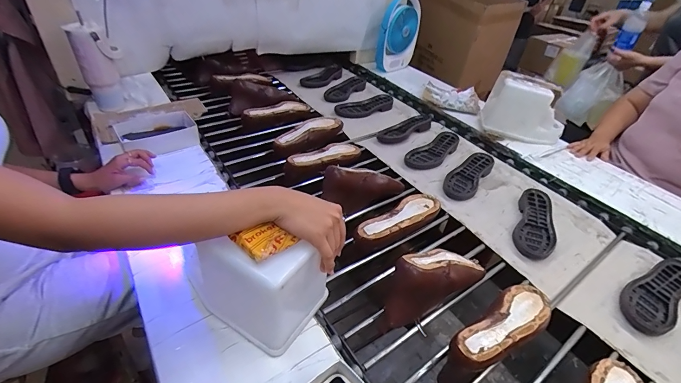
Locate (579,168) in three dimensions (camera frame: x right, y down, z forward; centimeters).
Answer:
(73.0, -7.2, 105.9)

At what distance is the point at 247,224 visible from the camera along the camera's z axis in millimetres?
450

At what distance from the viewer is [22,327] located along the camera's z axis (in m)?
0.563

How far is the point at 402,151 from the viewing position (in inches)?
42.41

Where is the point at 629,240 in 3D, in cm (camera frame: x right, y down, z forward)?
(73.1, 12.4, 87.5)

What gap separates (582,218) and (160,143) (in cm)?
112.1

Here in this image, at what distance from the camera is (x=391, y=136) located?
1.159m

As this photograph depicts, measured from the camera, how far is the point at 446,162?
1059 mm

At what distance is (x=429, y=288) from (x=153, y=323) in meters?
0.452

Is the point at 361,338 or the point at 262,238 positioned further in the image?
the point at 361,338

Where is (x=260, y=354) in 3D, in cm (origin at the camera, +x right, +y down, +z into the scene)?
(-11.8, 24.0, 51.0)

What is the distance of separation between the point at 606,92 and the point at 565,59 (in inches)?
11.57

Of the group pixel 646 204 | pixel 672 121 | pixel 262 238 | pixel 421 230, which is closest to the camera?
pixel 262 238

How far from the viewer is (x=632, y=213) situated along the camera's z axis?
2.958 feet

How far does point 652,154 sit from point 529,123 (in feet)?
1.308

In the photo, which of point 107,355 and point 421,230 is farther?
point 107,355

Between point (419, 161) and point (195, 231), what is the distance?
75.0cm

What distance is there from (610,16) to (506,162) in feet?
3.435

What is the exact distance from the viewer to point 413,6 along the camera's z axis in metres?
1.570

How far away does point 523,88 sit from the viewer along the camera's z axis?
1051 millimetres

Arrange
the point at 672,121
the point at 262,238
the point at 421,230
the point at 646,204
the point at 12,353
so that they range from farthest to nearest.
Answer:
1. the point at 672,121
2. the point at 646,204
3. the point at 421,230
4. the point at 12,353
5. the point at 262,238

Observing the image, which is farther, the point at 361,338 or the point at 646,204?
the point at 646,204

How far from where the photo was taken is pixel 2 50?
1.033 metres
